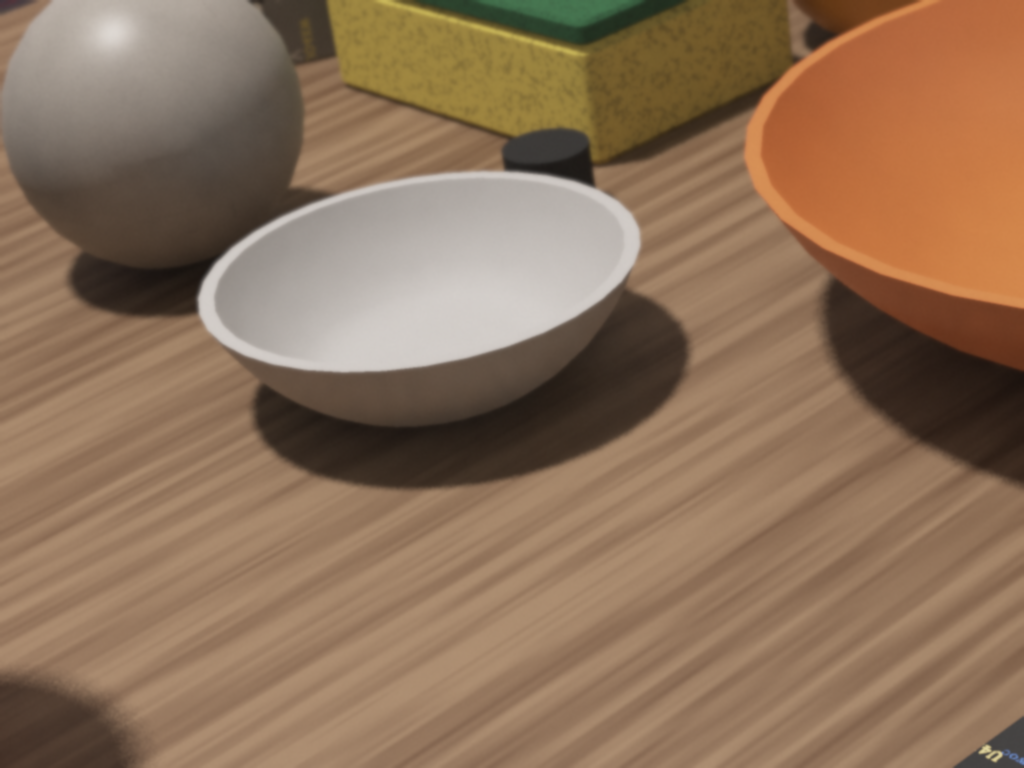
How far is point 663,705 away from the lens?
355 mm

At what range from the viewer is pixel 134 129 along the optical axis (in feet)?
1.584

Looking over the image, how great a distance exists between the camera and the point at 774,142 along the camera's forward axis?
1.483 ft

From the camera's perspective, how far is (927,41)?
495mm

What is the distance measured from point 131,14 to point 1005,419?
0.202m

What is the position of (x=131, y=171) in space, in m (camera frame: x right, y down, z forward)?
(-0.080, -0.045, 0.486)

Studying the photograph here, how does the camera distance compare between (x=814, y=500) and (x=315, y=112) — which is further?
(x=315, y=112)

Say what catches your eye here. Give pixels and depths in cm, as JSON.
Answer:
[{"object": "bowl", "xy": [423, 294], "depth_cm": 48.1}]

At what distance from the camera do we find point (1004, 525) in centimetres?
38.5

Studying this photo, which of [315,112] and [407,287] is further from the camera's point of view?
[315,112]

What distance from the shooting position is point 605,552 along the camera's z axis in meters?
0.395

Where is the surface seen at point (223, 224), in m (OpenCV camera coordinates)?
(-0.062, -0.034, 0.501)

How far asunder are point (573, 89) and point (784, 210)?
129 mm

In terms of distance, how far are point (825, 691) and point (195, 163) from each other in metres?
0.200

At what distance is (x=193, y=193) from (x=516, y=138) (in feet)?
0.251

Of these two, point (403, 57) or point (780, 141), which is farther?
point (403, 57)

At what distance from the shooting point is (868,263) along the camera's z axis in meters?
0.392

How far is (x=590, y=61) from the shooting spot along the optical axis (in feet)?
1.733
